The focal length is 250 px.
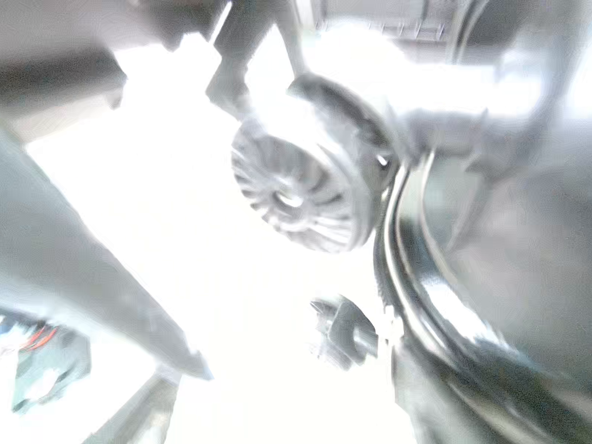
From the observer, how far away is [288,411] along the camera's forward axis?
19.4 centimetres

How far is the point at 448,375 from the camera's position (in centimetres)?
7.8

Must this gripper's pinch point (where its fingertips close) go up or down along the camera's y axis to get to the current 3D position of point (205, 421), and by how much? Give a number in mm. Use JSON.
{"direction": "down", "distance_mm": 97}

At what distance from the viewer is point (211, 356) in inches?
8.92

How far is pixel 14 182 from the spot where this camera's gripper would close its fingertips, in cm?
9.0

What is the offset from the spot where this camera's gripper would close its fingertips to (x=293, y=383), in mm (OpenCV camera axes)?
(0, 73, 109)

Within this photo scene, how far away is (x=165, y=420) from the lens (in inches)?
3.19

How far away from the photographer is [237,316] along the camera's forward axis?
0.246m

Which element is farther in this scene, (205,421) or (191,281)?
(191,281)

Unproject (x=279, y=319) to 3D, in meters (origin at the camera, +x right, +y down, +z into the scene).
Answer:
(-0.016, 0.087, 0.239)

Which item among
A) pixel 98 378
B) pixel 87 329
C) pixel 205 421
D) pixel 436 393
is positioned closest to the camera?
pixel 87 329

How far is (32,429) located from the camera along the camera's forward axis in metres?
0.204

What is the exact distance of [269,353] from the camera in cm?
22.1

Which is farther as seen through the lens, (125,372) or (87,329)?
(125,372)

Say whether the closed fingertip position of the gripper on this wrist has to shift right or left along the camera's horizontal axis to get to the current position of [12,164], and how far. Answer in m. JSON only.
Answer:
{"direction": "left", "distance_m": 0.044}

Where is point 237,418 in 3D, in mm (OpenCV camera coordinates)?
(-46, 143, 194)

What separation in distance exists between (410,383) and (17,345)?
35.7 cm

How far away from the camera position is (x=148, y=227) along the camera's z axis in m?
0.344

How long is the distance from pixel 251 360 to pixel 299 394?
4.9 cm

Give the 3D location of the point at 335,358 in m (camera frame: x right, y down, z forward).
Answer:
(0.033, 0.106, 0.211)

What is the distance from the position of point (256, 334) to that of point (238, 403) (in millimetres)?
51

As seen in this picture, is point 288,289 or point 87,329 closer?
point 87,329

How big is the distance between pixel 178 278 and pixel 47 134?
0.241 metres

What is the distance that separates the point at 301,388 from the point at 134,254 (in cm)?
26.0

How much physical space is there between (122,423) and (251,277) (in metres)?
0.212

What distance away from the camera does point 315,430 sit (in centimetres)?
18.4

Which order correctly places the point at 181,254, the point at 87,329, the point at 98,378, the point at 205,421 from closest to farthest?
the point at 87,329
the point at 205,421
the point at 98,378
the point at 181,254
